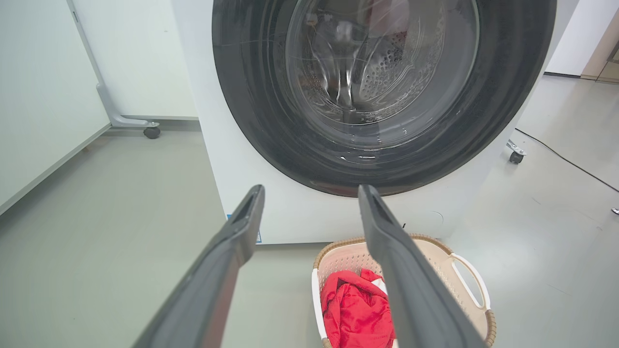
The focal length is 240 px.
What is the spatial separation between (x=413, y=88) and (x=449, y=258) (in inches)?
13.49

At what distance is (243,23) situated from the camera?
0.989 ft

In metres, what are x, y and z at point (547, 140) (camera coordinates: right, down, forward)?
(1.359, -0.257, 1.281)

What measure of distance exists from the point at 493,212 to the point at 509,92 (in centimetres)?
59.3

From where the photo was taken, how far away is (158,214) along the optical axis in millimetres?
731

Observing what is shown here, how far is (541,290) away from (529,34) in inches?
24.94

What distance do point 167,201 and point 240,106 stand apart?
1.885 feet

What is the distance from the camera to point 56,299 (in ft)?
1.67

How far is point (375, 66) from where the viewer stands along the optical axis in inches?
15.79

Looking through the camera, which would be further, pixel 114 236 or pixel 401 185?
pixel 114 236

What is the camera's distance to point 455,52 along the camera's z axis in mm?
371

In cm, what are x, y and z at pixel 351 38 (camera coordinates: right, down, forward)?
(6.6, -23.3, 36.9)

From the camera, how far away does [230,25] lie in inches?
11.89

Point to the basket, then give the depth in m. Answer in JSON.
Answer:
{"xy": [455, 270], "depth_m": 0.461}

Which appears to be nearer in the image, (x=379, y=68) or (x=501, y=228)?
(x=379, y=68)

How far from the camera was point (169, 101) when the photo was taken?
39.37 inches

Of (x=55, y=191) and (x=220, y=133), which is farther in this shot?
(x=55, y=191)

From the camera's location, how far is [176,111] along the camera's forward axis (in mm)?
1037
